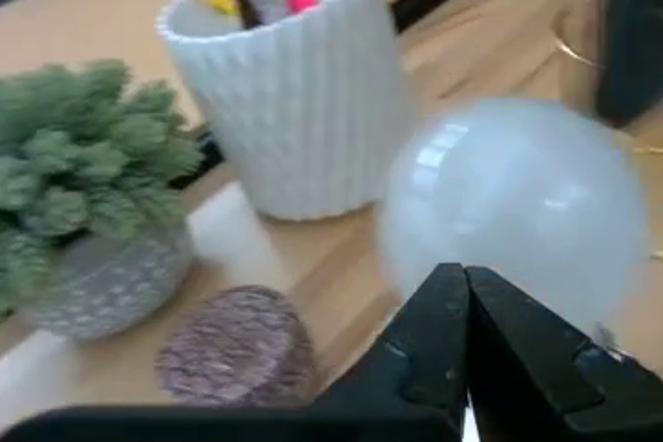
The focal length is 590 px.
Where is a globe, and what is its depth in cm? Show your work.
Location: (510, 198)
Edges: (389, 178), (647, 236)
Apparent size = √((647 − 389)² + (236 − 178)²) = 264 px
True size ≈ 5.7 cm
Distance from the camera = focal length × true size ÷ apparent size = 590 × 5.7 ÷ 264 = 12.7 cm
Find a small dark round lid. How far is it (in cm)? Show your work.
Location: (234, 362)
Edges: (162, 348), (308, 344)
Apparent size = √((308 − 162)² + (348 − 344)²) = 146 px
True size ≈ 6.1 cm
Distance from the camera = focal length × true size ÷ apparent size = 590 × 6.1 ÷ 146 = 24.7 cm
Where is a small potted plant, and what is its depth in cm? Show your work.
Location: (19, 203)
Edges: (10, 312), (13, 76)
Apparent size = √((13 − 10)² + (312 − 76)²) = 236 px
True size ≈ 9.9 cm
Distance from the camera = focal length × true size ÷ apparent size = 590 × 9.9 ÷ 236 = 24.8 cm
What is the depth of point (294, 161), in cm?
31.4
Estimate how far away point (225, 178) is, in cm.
40.5
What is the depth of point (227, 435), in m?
0.03
